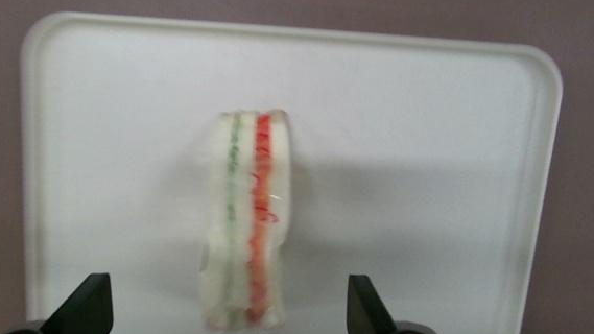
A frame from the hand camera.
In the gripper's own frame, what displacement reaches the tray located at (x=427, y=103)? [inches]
Right: 5.3 in, then up: 2.5 in, then forward: 5.8 in
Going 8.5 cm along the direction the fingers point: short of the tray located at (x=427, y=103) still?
Yes
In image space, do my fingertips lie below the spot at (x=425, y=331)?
No
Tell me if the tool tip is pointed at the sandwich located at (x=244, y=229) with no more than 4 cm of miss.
Yes
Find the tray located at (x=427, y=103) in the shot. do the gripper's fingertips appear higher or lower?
Lower
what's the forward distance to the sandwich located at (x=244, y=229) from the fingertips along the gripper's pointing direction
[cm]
10.7 cm
